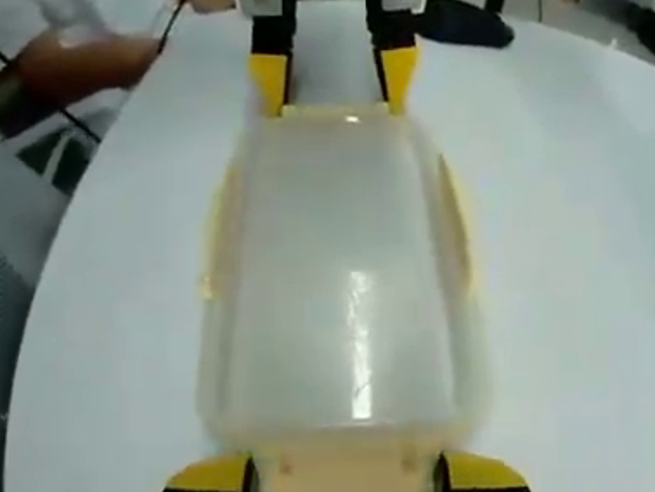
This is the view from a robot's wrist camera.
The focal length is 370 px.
Please identify which of the spot at pixel (189, 461) and the spot at pixel (354, 130) is nearest the camera. Reply in plain English.
It looks like the spot at pixel (189, 461) is nearer.
How far is the spot at pixel (191, 42) from me, looking through this camera? Reply in plain English.
Somewhere near 320mm.
So is the spot at pixel (512, 319) further from the camera than 100mm, would you say? Answer yes or no.
yes
Tell me the distance from the camera to the spot at pixel (196, 302). Reply in plain English.
Maybe 154mm.
the depth at the spot at pixel (463, 366)? Reply in plain English.
The spot at pixel (463, 366) sits about 127mm away.
What distance is there between the spot at pixel (80, 399) and the spot at pixel (191, 42)? Reply in plain English.
About 340mm, straight-line.
how far the spot at pixel (196, 302) from the spot at pixel (354, 130)
Reply in plain English.
About 117mm, straight-line.
